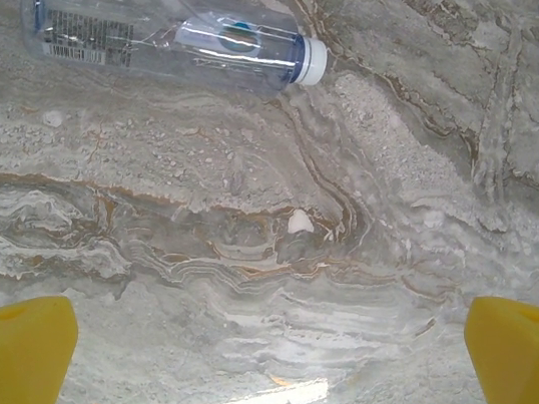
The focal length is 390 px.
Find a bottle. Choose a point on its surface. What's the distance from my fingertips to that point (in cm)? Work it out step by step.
Where the fingertips would meet: pixel (269, 319), depth ≈ 9.3 cm
Bottle: pixel (86, 15), depth ≈ 20.0 cm
Forward = object depth - fingertip depth = 20.0 - 9.3 = 10.7 cm
Right of the fingertips ≈ -9.2 cm
Down from the fingertips ≈ -11.5 cm
Total distance = √(forward² + right² + down²) = √(10.7² + (-9.2)² + (-11.5)²) = 18.2 cm
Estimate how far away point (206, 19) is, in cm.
22.9
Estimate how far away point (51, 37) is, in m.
0.199
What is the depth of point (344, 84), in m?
0.323
